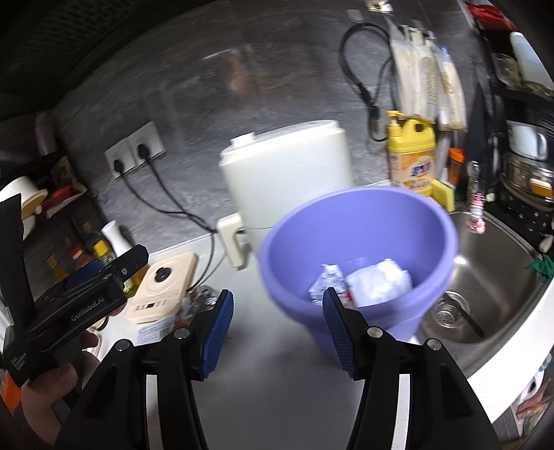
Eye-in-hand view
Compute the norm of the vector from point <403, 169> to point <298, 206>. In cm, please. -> 34.9 cm
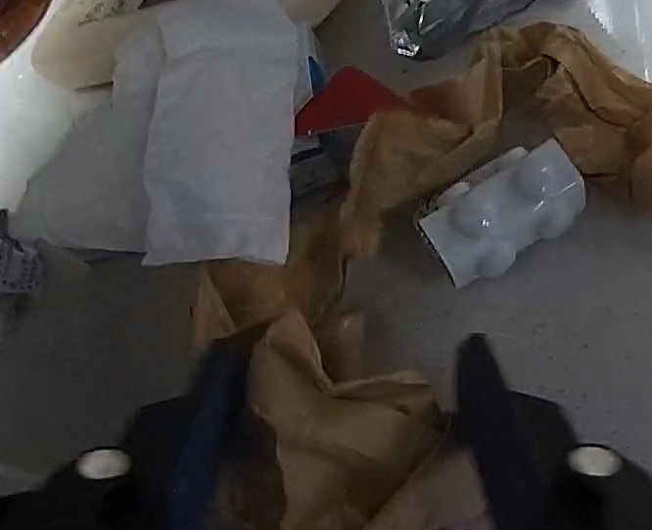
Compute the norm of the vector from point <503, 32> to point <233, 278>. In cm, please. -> 10.0 cm
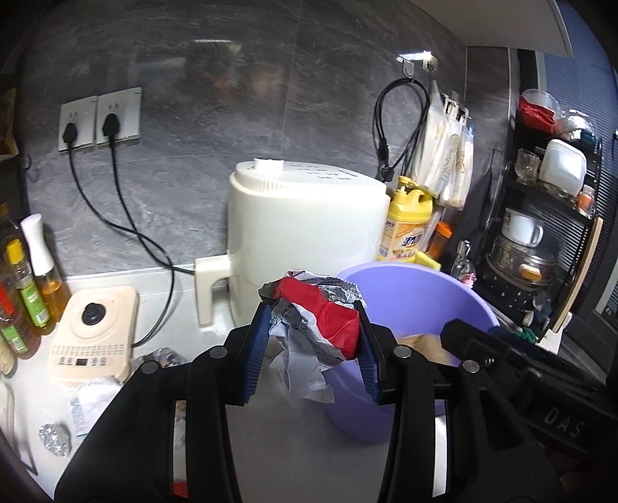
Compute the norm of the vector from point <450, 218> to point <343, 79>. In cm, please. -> 55.9 cm
